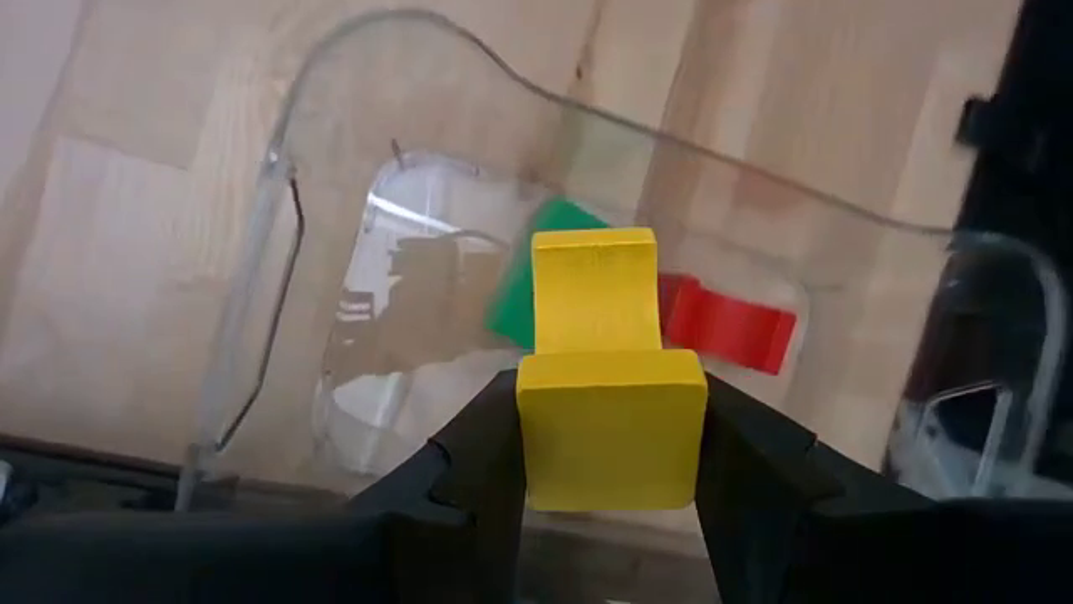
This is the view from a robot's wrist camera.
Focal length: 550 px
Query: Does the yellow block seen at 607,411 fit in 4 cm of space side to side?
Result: Yes
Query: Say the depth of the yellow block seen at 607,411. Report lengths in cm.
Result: 8.4 cm
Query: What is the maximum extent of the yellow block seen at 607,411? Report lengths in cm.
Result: 4.9 cm
